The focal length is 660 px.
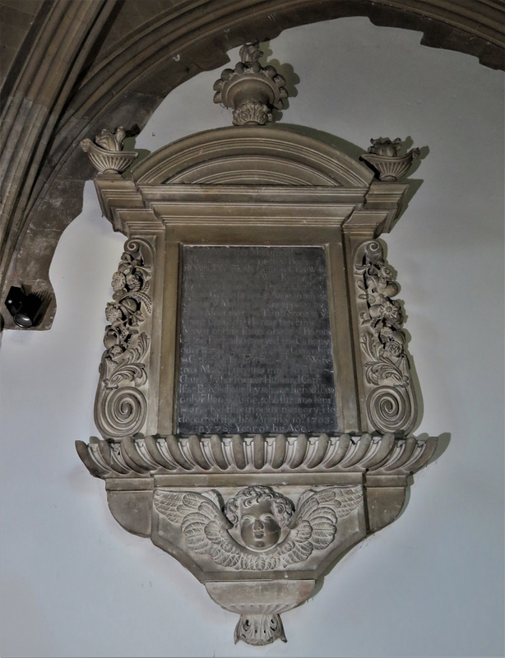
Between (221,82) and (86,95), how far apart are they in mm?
1035

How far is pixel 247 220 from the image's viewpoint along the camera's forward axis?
14.6 ft

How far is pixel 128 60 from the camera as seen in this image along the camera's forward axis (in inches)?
203

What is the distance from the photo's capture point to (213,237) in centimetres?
442

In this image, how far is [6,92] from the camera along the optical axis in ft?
15.4

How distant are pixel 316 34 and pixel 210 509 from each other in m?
3.92

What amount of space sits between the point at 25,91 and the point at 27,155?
0.50m

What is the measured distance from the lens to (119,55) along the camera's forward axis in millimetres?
5137

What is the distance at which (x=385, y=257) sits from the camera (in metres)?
4.54

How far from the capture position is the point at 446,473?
3920 millimetres

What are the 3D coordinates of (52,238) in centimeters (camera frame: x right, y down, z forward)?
(-139, -63, 456)

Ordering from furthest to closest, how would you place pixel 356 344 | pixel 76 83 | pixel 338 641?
1. pixel 76 83
2. pixel 356 344
3. pixel 338 641

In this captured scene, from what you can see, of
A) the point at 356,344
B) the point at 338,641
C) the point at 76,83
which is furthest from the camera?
the point at 76,83

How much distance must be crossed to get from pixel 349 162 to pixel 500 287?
133cm

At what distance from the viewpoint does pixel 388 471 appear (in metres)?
3.78

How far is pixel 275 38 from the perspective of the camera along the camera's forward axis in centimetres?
541

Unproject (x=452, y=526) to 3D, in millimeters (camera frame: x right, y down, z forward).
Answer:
(1155, 1141, 3787)

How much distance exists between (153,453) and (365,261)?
190 centimetres

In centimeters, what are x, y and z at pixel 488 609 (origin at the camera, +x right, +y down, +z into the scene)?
(131, 155, 362)

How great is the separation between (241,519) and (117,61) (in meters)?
3.63

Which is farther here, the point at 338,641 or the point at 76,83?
the point at 76,83

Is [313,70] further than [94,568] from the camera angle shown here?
Yes
